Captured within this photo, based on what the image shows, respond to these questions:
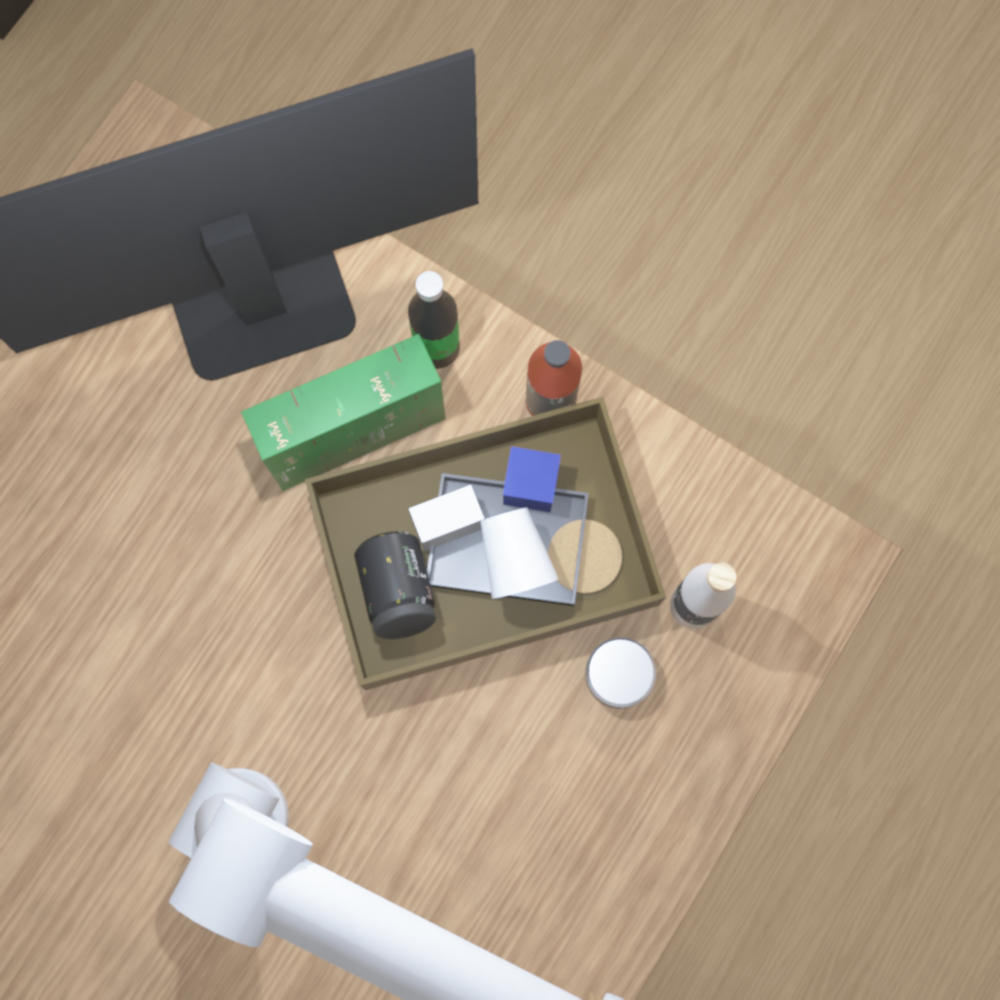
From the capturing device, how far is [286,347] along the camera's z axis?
1.866 metres

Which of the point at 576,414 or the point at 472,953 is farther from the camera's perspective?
the point at 576,414

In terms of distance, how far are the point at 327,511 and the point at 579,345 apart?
1105 mm

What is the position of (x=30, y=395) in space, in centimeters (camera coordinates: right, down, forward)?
(-60.3, -13.4, 186.2)

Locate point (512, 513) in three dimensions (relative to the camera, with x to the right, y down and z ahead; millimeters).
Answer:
(15, 16, 1723)

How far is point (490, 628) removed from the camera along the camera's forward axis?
179.9cm

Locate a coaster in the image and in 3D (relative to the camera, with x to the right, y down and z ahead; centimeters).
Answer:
(592,557), at (11.6, 7.2, 181.1)

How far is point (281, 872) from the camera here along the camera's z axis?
1258mm

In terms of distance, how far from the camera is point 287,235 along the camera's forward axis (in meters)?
1.715

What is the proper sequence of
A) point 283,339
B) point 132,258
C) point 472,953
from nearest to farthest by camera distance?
point 472,953, point 132,258, point 283,339

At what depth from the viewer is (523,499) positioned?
1.776 metres

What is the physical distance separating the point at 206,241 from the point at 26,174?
1466 mm

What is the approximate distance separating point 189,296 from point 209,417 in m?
0.161

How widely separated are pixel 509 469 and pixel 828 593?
430 millimetres

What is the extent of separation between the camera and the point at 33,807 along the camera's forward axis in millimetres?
1755

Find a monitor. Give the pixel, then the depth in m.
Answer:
[242,220], 1.614 m

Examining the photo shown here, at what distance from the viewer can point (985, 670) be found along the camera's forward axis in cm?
269.3

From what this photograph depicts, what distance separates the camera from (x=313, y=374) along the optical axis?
6.133 feet
